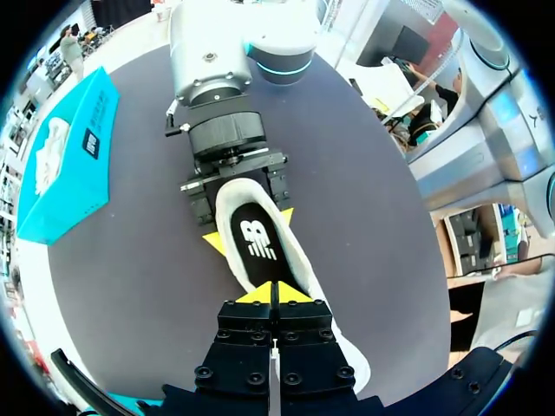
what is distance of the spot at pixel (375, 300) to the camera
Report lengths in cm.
The spot at pixel (375, 300) sits about 26.7 cm away.
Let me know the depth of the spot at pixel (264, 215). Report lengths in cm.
It's about 23.6 cm away.
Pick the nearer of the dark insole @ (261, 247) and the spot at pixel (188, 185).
The spot at pixel (188, 185), by the look of it.
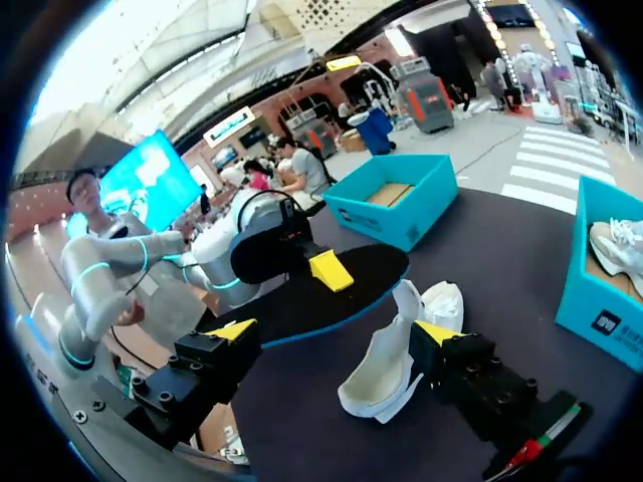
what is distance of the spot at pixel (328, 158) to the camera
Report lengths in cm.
The spot at pixel (328, 158) sits about 509.8 cm away.
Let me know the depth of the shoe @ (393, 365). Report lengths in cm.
It's about 29.6 cm away.
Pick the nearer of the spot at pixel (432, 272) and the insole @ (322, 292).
The insole @ (322, 292), by the look of it.
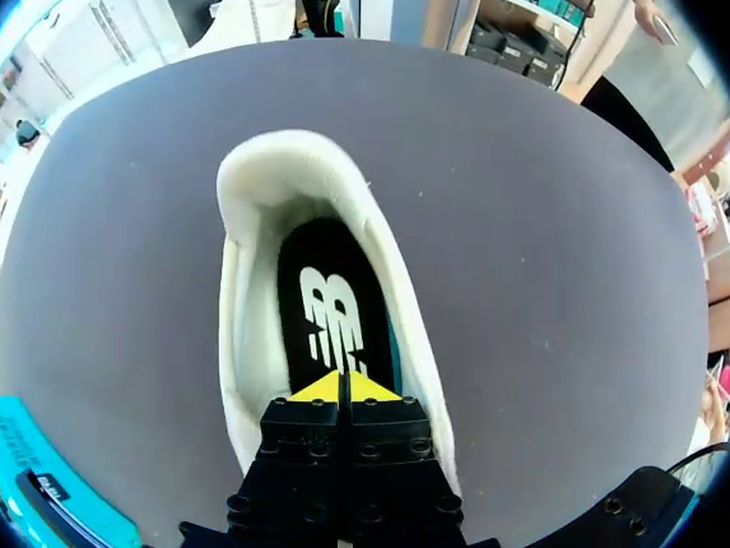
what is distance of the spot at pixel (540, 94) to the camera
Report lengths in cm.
The spot at pixel (540, 94) sits about 26.1 cm away.
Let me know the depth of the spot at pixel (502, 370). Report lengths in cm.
It's about 17.0 cm away.
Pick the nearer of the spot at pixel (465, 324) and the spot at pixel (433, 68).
The spot at pixel (465, 324), by the look of it.
